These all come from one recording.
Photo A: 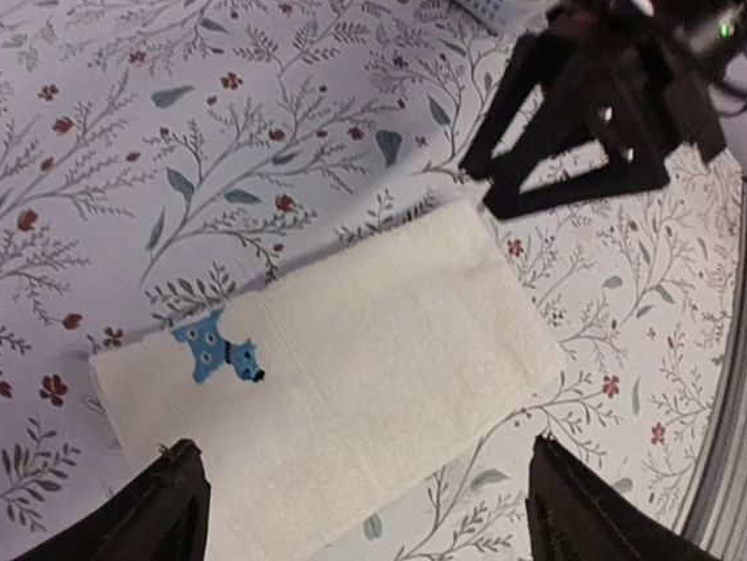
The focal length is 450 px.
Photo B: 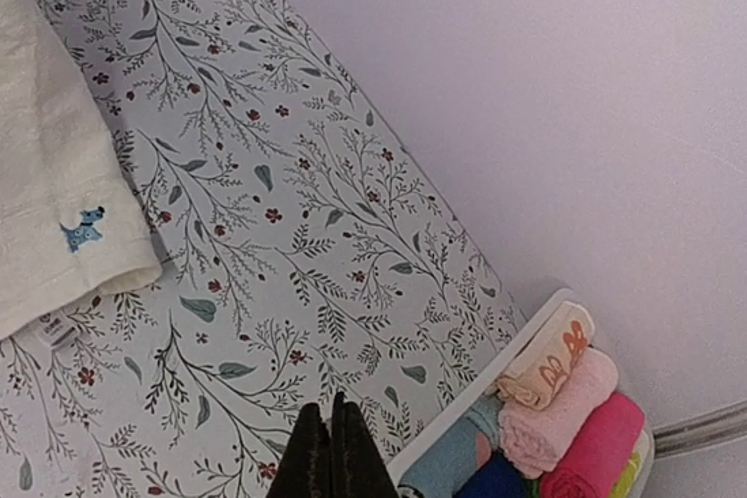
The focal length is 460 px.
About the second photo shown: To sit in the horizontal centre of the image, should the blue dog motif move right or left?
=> right
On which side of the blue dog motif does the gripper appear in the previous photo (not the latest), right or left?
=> right
